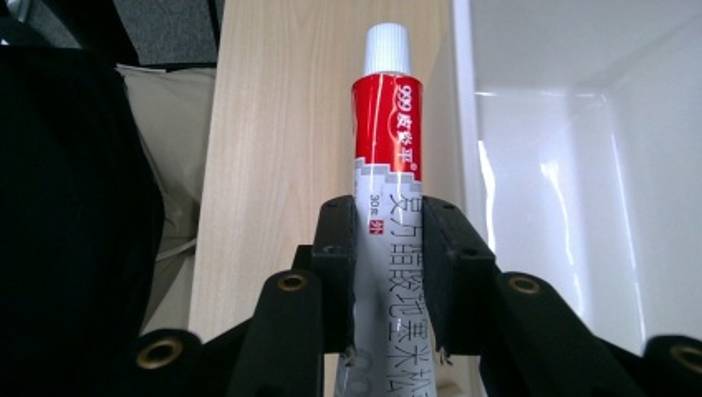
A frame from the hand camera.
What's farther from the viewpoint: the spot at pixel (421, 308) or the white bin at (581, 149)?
I'd go with the white bin at (581, 149).
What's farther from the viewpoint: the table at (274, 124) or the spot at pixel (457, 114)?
I'd go with the table at (274, 124).
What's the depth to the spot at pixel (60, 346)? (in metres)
0.267 m from the camera.
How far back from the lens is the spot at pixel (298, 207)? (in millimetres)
About 278 mm.
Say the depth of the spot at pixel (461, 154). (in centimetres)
Around 15.6 cm.
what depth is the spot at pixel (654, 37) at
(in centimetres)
Depth: 24.1 cm.
